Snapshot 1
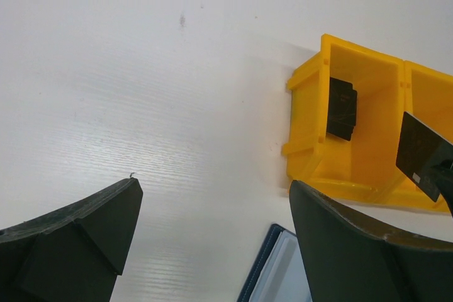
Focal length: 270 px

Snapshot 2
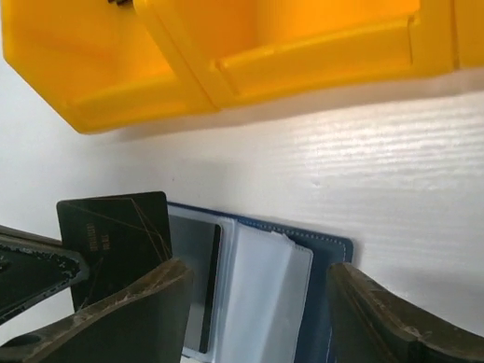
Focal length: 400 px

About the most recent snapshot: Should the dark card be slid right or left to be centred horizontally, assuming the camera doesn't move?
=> Right.
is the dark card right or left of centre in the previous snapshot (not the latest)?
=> Right.
